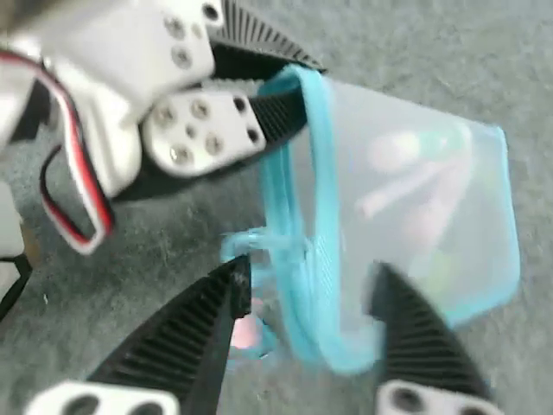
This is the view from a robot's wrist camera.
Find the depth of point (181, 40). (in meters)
0.113
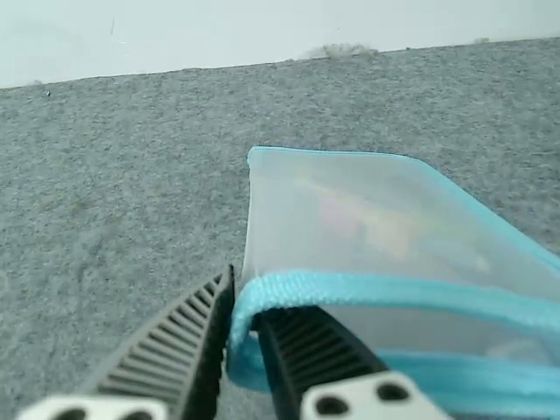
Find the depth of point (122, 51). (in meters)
0.425
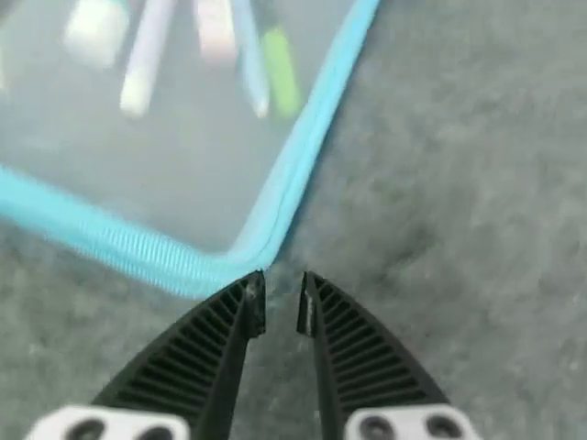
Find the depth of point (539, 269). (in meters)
0.203
